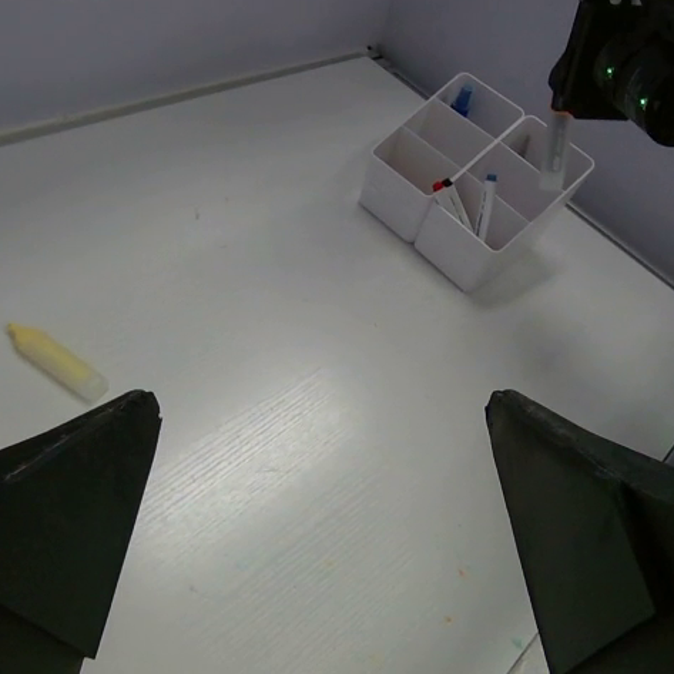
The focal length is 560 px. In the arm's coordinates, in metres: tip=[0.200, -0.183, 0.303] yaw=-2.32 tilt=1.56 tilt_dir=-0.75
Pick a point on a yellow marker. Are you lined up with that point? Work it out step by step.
Yellow marker: at (36, 346)
Spot straight below the gripper: (241, 630)
Error right in the picture ≈ -0.190 m
Error up in the picture ≈ 0.198 m
Picture right, in the arm's axes = (cos(yaw), sin(yaw)) = (cos(-2.32), sin(-2.32)) = (-0.681, -0.732)
Picture up, in the arm's axes = (-sin(yaw), cos(yaw)) = (0.732, -0.681)
Move = error right × picture right + error up × picture up = -0.190 × (-0.681, -0.732) + 0.198 × (0.732, -0.681) = (0.274, 0.004) m
Goal = tip + move = (0.200, -0.183) + (0.274, 0.004) = (0.474, -0.179) m
Length of the move = √(0.274² + 0.004²) = 0.274 m
Lined up (within 0.02 m)? 0.274 ≥ 0.02, so no
